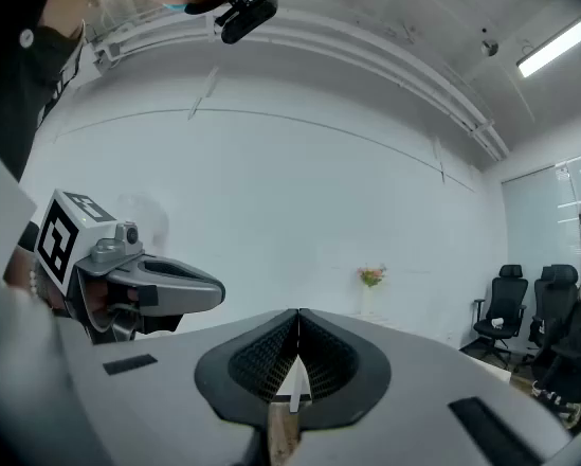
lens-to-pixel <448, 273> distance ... 109.9 cm
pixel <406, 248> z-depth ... 108.3 cm
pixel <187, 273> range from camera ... 17.0 cm
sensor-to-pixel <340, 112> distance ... 116.1 cm
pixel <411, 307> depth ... 103.6 cm
